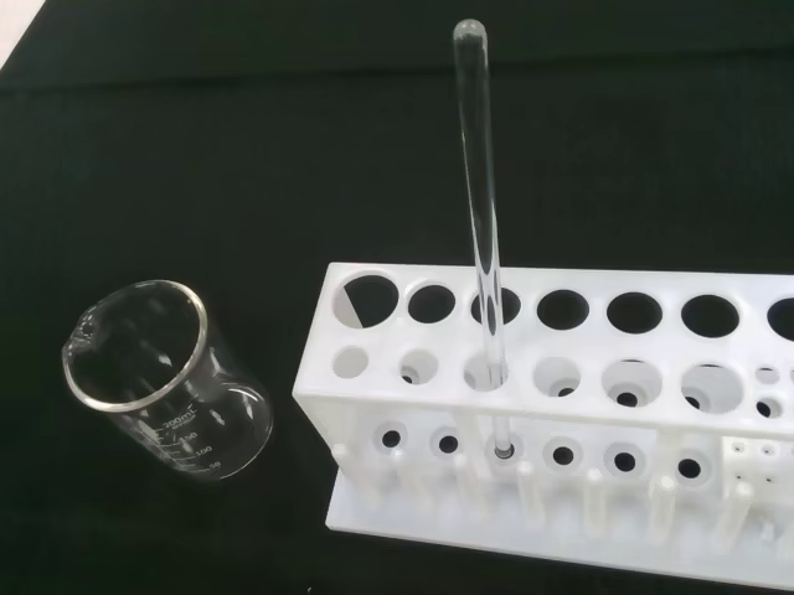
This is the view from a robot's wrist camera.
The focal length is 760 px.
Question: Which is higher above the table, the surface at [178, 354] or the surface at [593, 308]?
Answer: the surface at [593, 308]

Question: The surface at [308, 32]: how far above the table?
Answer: about 0.000 meters

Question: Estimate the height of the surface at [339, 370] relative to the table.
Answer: about 0.084 meters

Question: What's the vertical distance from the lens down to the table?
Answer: about 0.362 meters

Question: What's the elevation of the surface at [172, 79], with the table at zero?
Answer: about 0.000 meters

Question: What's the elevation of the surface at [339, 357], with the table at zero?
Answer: about 0.085 meters

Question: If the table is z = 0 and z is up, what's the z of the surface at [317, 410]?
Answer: about 0.071 meters

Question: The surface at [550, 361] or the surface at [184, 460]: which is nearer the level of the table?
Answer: the surface at [184, 460]

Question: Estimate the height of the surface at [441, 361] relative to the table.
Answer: about 0.088 meters

